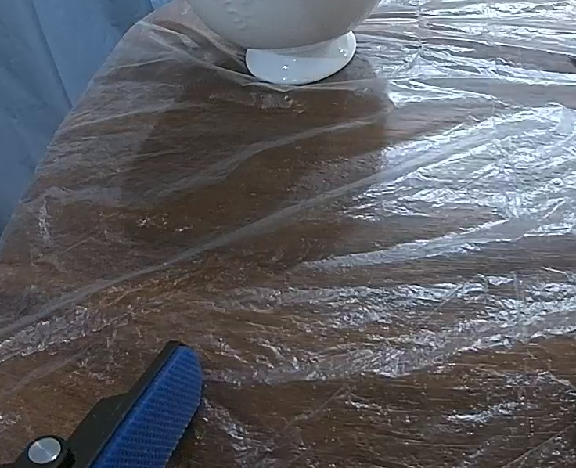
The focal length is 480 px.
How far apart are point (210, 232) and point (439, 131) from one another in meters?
0.08

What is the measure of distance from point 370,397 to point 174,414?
0.04 meters

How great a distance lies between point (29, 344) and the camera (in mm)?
134

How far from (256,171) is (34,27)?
872 mm

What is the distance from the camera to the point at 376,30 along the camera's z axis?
0.609 feet

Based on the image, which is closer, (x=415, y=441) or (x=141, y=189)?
(x=415, y=441)

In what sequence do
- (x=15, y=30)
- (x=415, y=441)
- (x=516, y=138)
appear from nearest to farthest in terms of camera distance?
1. (x=415, y=441)
2. (x=516, y=138)
3. (x=15, y=30)

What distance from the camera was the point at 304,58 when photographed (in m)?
0.17

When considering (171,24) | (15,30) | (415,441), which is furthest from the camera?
(15,30)

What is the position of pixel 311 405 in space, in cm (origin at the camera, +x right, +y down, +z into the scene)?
(0.4, 4.0, 10.9)

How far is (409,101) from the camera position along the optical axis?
0.16 meters

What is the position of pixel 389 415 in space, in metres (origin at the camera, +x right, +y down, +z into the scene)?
(0.022, 0.042, 0.103)

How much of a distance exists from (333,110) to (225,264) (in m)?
0.07

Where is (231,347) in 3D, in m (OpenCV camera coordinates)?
(-0.015, 0.029, 0.121)

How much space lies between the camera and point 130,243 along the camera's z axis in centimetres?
14.6

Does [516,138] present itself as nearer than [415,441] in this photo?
No

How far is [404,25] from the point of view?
185mm

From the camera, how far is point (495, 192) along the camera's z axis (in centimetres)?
13.1

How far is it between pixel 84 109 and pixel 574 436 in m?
0.21

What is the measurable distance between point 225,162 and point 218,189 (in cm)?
1.1

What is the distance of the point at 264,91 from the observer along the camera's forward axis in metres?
0.17

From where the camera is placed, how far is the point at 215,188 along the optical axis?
0.15m

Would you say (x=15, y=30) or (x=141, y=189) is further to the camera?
(x=15, y=30)
